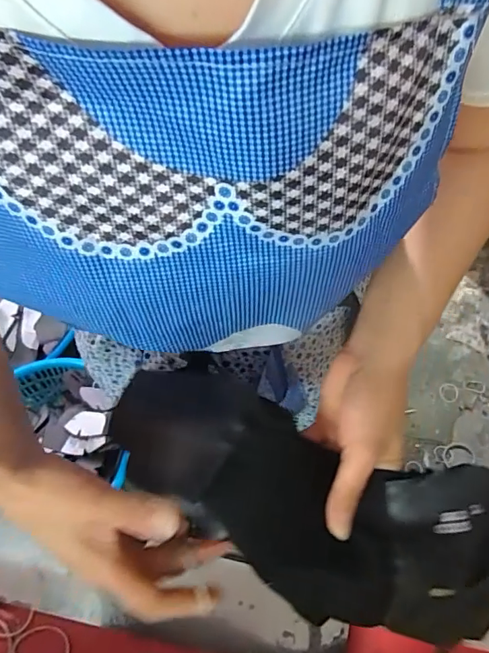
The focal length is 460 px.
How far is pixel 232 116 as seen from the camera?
0.630 ft

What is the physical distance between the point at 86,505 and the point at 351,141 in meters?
0.251

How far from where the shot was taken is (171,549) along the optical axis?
33.5 centimetres

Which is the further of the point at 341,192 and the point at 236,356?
the point at 236,356

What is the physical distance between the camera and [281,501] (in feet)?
1.006

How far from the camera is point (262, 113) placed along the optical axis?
0.190 metres

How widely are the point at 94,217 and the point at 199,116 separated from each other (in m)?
0.071

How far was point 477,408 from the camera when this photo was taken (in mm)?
1265

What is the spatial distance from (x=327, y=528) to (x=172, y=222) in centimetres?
22.0

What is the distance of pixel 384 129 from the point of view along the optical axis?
196 millimetres

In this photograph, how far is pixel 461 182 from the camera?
1.074ft

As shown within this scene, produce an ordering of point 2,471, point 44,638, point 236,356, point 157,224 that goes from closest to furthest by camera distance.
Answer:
point 157,224 → point 2,471 → point 236,356 → point 44,638

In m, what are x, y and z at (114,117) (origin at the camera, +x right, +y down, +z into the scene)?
(-0.053, -0.087, 0.196)

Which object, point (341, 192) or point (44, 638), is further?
point (44, 638)

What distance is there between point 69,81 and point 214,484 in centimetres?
23.4

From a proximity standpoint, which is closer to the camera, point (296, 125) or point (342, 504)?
point (296, 125)

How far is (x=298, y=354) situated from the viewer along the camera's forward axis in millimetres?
431

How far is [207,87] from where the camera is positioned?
187mm

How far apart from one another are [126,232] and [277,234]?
0.244 feet

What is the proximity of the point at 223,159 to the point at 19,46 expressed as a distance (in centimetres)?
8.2

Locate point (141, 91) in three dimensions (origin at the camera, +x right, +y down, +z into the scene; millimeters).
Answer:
(-40, -95, 188)

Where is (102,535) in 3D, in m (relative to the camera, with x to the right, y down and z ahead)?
(-0.087, 0.131, 0.296)

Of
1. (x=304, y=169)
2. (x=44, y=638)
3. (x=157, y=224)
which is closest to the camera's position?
(x=304, y=169)
